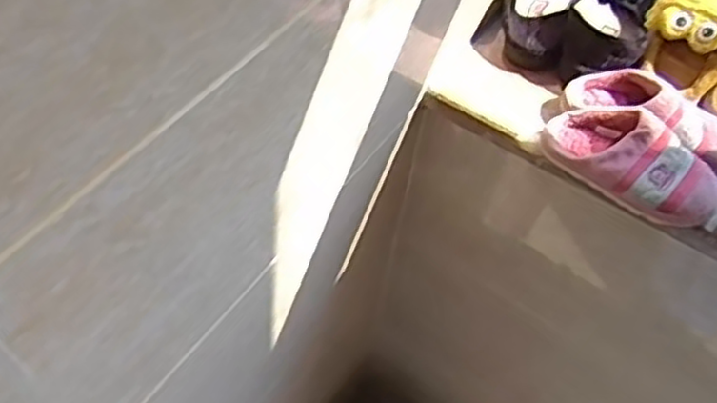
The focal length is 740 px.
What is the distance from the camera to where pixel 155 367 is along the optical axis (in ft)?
2.000

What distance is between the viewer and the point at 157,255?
52.4 cm

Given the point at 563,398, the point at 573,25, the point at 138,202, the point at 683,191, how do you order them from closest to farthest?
the point at 138,202
the point at 683,191
the point at 573,25
the point at 563,398

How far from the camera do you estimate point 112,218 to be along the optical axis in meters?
0.446

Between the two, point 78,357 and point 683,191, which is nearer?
point 78,357

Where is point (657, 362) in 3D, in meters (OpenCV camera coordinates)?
(0.409, 0.220, 1.078)

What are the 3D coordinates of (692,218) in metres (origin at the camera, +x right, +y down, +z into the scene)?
(0.324, 0.016, 0.759)

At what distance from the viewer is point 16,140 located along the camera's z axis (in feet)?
1.136

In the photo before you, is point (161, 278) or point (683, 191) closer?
point (161, 278)

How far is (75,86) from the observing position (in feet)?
1.178

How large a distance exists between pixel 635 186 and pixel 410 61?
291 millimetres

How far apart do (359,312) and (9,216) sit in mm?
885

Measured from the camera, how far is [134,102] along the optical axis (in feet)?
1.343

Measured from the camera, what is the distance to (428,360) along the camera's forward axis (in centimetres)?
128.8

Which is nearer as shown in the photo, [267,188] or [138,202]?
[138,202]

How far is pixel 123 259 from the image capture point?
48.2 cm

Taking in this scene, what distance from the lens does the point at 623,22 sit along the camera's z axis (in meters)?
0.916

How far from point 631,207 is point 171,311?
47.4 centimetres

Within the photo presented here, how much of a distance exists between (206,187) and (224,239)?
0.089 meters

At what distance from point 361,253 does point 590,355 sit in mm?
361

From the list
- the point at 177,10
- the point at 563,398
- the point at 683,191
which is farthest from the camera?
the point at 563,398

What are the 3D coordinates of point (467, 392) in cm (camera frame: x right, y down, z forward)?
(18.6, 33.0, 133.1)

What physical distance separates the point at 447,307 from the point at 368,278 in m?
0.129
